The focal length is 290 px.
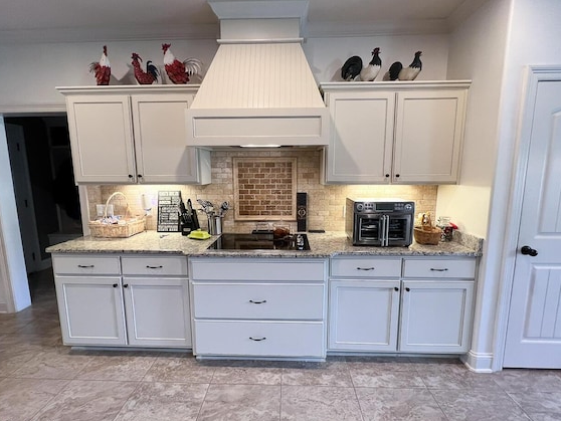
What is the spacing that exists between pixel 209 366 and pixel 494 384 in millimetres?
2033

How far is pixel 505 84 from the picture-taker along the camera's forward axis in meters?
1.83

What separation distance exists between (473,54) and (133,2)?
2508 millimetres

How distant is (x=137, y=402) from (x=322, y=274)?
1470 mm

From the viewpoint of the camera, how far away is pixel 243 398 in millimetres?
1904

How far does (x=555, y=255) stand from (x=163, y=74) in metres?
3.34

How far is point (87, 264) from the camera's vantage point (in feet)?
7.26

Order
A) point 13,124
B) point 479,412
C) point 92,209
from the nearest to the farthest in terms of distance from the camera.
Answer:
point 479,412
point 92,209
point 13,124

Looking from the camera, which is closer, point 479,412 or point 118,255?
point 479,412

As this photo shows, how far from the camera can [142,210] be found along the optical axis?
2.77 m

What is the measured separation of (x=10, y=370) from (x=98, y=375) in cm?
70

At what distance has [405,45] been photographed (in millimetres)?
2465

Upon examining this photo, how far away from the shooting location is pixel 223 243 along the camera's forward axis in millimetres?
2465

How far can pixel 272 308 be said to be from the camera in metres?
2.14

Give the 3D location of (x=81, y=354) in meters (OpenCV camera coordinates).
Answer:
(-1.61, 1.17, 2.35)

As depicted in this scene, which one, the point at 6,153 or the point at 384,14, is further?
the point at 6,153

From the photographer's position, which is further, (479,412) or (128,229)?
(128,229)

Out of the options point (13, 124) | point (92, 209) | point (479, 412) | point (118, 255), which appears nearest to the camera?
point (479, 412)

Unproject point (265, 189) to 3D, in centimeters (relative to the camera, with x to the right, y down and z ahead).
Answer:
(-14, -20, 274)

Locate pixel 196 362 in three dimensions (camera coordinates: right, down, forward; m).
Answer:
(-0.65, 1.18, 2.25)

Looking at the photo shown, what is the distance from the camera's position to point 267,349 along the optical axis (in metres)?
2.18

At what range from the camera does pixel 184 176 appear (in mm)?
2392

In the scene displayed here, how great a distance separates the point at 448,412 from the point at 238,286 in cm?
155
